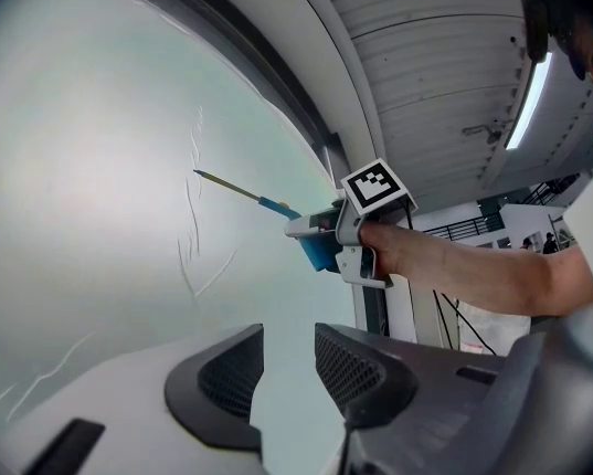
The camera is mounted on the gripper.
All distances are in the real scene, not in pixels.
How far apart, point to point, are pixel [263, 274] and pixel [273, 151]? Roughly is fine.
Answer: The distance is about 33cm.
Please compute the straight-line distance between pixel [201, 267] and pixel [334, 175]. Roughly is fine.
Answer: About 107cm.
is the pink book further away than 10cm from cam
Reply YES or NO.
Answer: I can't spot any pink book.
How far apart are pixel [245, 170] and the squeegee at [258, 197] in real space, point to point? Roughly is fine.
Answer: Best guess: 6cm.
